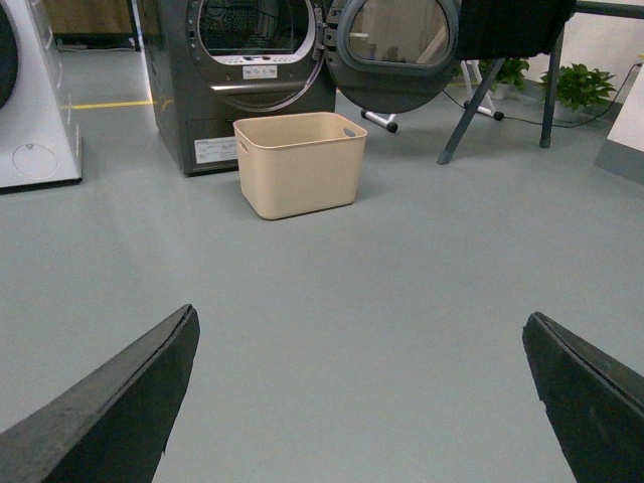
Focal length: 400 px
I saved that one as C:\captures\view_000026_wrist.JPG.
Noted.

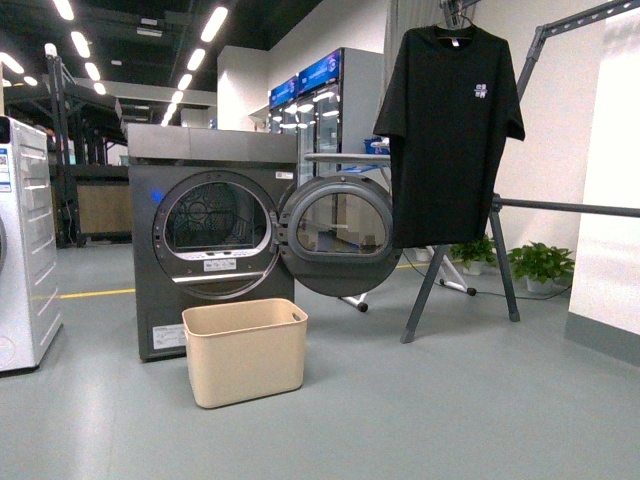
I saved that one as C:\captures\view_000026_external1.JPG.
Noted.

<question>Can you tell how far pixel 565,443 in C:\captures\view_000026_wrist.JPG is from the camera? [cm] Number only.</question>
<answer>8.7</answer>
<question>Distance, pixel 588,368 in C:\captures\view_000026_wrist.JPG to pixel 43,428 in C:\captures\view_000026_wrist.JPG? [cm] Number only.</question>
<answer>9.6</answer>
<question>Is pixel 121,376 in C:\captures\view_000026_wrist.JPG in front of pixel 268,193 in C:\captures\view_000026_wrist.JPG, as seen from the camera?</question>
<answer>yes</answer>
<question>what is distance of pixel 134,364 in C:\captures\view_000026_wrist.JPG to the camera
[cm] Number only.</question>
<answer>7.5</answer>
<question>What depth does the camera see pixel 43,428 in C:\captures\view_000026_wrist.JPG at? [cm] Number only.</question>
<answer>6.1</answer>
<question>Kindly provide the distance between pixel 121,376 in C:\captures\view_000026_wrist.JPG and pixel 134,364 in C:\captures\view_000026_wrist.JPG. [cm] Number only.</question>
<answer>0.4</answer>
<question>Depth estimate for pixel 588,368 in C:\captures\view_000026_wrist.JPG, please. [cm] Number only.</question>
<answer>7.8</answer>
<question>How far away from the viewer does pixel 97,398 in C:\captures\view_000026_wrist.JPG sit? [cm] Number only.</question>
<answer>6.7</answer>
